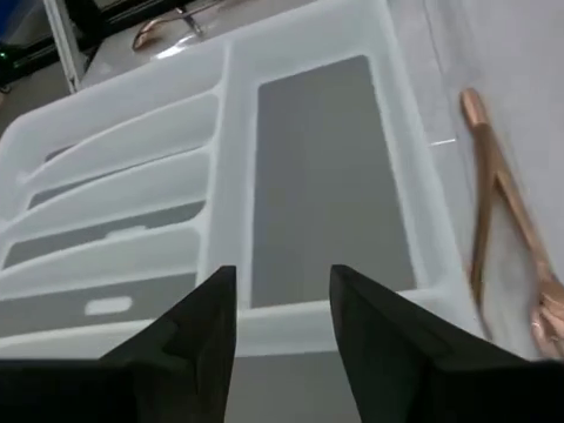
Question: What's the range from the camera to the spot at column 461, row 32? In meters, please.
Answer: In camera coordinates, the spot at column 461, row 32 has a depth of 0.298 m.

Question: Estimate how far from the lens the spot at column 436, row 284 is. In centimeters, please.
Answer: Along the camera's viewing axis, the spot at column 436, row 284 is 16.4 cm out.

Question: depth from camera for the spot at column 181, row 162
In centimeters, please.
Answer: Seen from the camera, the spot at column 181, row 162 lies at a depth of 26.6 cm.

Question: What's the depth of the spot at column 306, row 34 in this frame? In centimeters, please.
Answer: Along the camera's viewing axis, the spot at column 306, row 34 is 31.2 cm out.

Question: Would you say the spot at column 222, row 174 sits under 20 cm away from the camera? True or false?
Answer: false

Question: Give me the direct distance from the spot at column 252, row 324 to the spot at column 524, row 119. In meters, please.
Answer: As the crow flies, the spot at column 252, row 324 to the spot at column 524, row 119 is 0.201 m.

